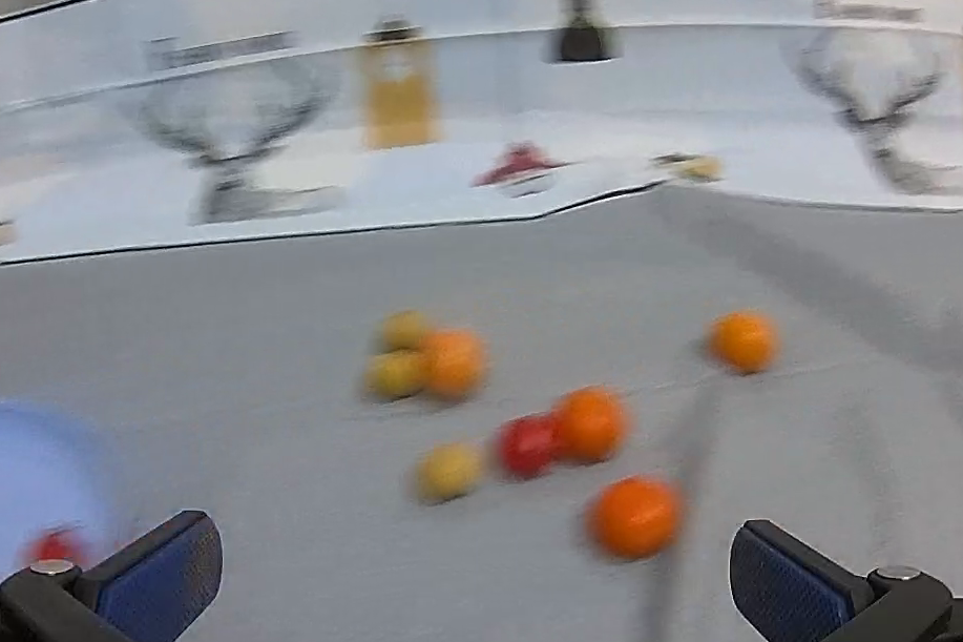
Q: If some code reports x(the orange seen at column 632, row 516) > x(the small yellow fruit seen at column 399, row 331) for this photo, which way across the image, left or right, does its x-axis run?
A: right
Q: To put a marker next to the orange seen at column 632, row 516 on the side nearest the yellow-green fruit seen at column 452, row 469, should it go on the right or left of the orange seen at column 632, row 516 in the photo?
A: left
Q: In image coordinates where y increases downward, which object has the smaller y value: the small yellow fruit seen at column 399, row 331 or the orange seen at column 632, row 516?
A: the small yellow fruit
